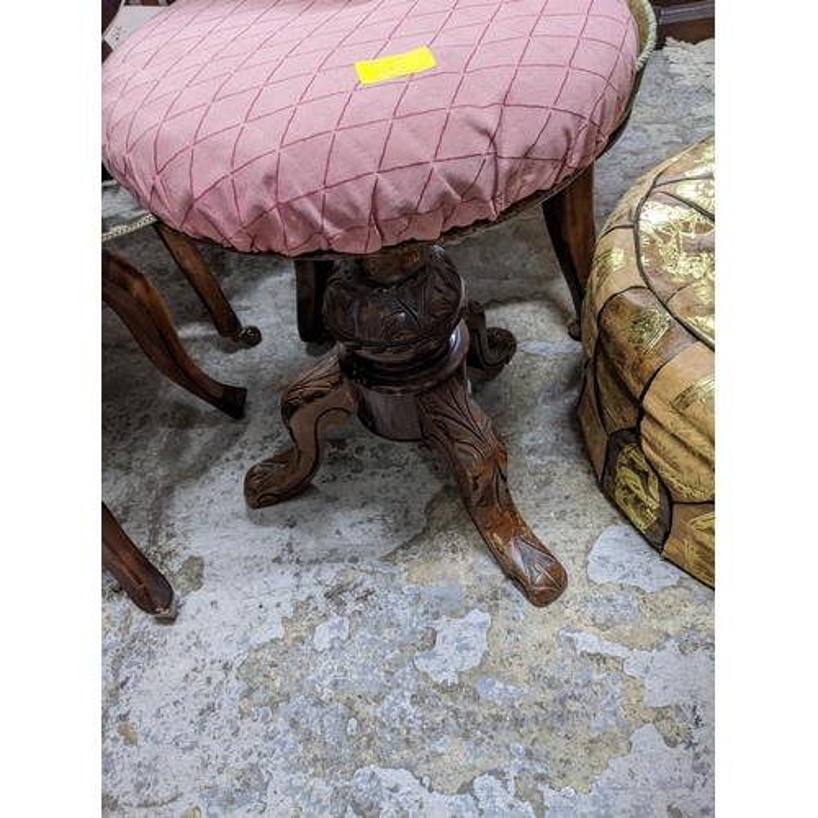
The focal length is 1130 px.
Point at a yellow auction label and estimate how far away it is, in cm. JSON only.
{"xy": [395, 66], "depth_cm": 71.5}
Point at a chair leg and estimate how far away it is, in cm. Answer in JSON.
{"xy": [161, 334], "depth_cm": 105.7}
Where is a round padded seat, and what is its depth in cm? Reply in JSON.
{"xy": [658, 360], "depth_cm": 88.5}
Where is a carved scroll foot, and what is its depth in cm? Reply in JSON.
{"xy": [488, 488], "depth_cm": 96.8}
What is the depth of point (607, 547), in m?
1.004
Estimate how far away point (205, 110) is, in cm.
72.4
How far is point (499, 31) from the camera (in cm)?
73.0
